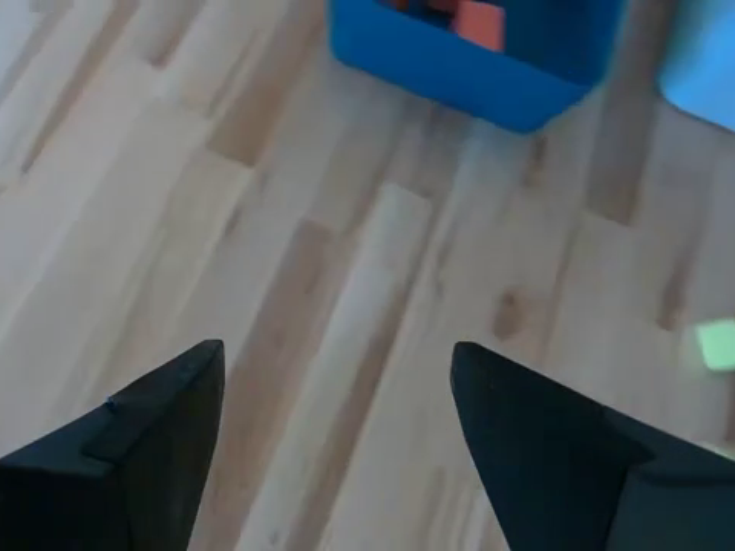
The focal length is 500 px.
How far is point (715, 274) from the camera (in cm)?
34.9
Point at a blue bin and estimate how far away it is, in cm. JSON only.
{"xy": [515, 86], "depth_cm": 32.1}
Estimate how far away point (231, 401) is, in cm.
29.8
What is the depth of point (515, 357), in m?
0.320
